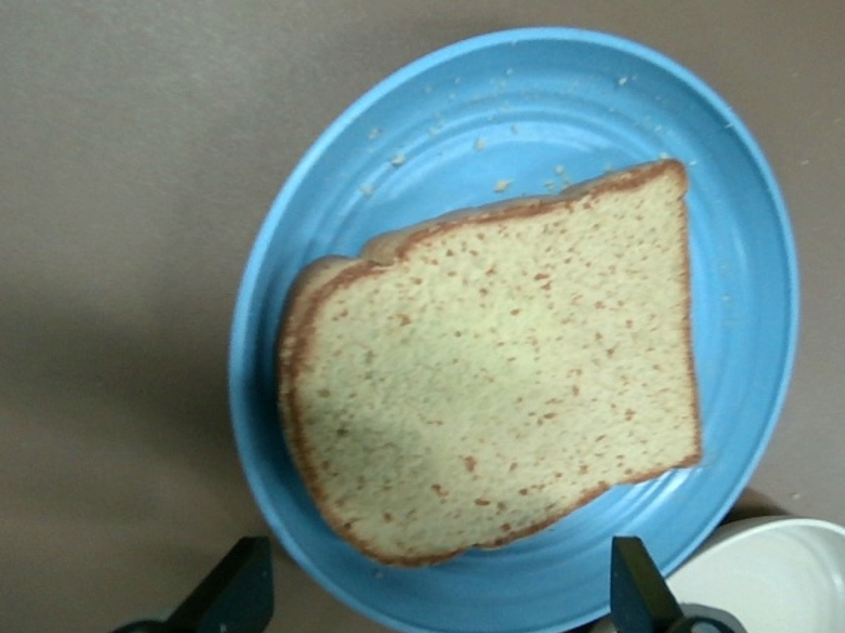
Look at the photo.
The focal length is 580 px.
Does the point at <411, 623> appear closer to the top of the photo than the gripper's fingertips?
No.

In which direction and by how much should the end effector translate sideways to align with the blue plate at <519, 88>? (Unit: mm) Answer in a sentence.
Laterally, the blue plate at <519, 88> lies away from the gripper tips by 23 millimetres to the right.

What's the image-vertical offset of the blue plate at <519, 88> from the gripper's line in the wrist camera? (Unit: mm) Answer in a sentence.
To line the gripper up with the blue plate at <519, 88> in its own frame, it must move 135 millimetres up.

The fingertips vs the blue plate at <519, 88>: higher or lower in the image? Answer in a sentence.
In the image, the fingertips appear lower than the blue plate at <519, 88>.

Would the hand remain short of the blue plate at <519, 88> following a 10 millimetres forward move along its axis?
Yes.

